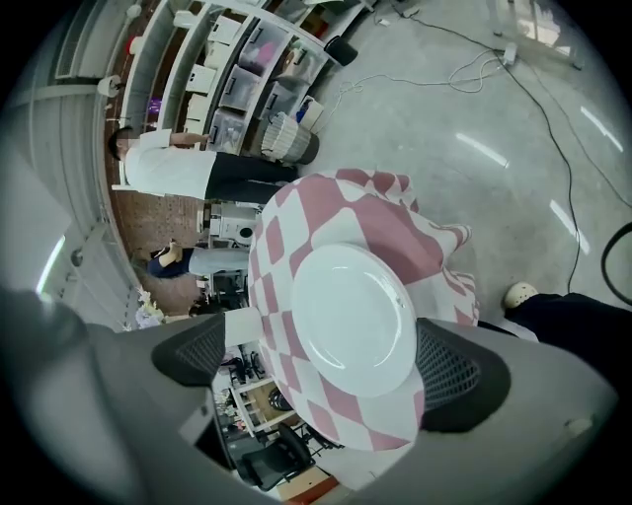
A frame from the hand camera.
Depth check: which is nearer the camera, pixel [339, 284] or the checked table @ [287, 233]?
Pixel [339, 284].
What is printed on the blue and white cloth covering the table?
The cloth is pink and white, with checks.
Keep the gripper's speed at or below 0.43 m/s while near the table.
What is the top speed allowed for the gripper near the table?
The gripper may move at up to 0.43 m/s near the table.
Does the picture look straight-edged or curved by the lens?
Curved, like a fisheye view.
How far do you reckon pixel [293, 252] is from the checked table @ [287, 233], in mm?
~32mm.
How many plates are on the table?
One.
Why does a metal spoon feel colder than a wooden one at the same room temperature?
Metal conducts heat away from your hand faster than wood does.
